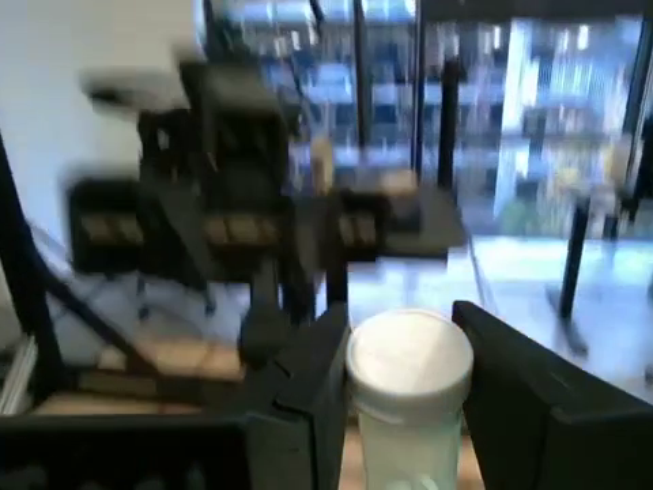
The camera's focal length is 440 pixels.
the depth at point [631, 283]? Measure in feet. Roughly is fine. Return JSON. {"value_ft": 9}
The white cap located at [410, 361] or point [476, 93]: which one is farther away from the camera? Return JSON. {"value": "point [476, 93]"}
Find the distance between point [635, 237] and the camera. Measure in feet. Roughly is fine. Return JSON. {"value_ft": 10}
